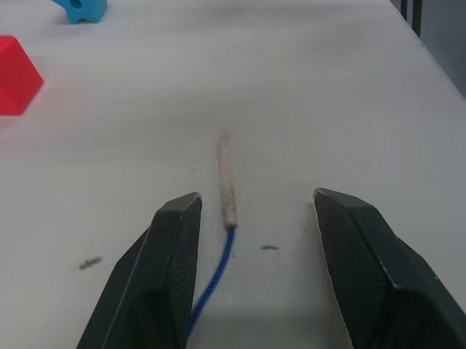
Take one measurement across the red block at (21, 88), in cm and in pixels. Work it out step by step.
Real span ~ 3.4 cm
Edges: (21, 46), (21, 113)
Apparent span = 113 - 46 = 67 px
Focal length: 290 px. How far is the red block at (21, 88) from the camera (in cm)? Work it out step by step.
Distance = focal length * real span / apparent span = 290 * 3.4 / 67 = 14.7 cm
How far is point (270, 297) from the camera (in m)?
0.089
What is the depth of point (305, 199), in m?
0.110
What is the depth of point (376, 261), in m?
0.060
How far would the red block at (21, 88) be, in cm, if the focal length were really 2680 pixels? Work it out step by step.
Distance = focal length * real span / apparent span = 2680 * 3.4 / 67 = 136.0 cm
